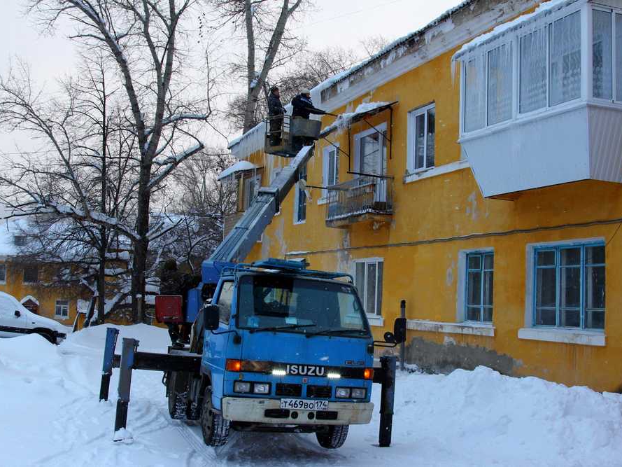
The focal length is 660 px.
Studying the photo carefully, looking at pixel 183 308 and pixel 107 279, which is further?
pixel 107 279

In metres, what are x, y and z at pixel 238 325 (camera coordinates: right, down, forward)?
(-0.78, 0.99, 7.12)

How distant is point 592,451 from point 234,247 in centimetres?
641

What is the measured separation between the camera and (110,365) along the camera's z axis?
366 inches

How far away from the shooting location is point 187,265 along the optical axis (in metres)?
31.8

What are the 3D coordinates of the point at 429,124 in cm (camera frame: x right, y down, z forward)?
(264, -241, 1466)

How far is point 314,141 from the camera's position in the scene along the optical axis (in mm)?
15477

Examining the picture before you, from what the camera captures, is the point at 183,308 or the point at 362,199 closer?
the point at 183,308

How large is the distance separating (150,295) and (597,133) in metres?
36.0

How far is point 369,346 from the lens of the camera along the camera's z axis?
7455 mm

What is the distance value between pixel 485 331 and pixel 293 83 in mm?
28703

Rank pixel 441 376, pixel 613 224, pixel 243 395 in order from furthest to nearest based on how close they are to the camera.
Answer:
pixel 441 376, pixel 613 224, pixel 243 395

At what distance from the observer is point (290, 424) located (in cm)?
699

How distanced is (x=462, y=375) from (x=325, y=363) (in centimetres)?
444

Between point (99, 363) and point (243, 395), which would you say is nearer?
point (243, 395)

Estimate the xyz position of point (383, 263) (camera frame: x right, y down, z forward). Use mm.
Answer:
(1743, 727, 15966)

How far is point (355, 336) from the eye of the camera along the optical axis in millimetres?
7400

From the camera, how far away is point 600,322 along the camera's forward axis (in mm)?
10043

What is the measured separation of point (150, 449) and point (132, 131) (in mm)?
21189

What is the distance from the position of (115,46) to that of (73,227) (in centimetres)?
898

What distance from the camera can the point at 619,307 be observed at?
950cm

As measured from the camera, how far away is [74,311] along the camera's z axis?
52451 millimetres

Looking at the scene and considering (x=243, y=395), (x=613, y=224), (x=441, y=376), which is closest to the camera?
(x=243, y=395)
